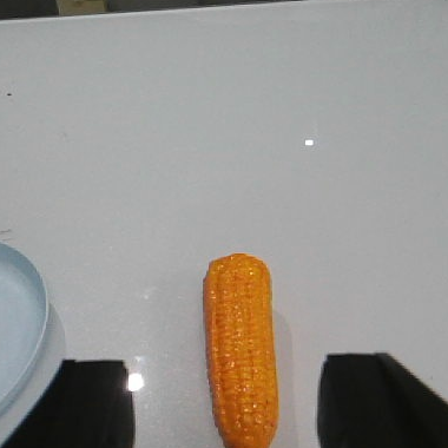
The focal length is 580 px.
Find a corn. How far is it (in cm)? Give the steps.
Position in the image: (237, 280)
Edge pixels: (208, 361), (274, 357)
Apparent span = √((274 − 208)² + (361 − 357)²) = 66 px
True span ≈ 3.9 cm
Depth = focal length × true span ÷ apparent span = 580 × 3.9 ÷ 66 = 34.3 cm
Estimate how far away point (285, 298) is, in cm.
41.4
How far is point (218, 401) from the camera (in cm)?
32.7
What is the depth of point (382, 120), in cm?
55.3
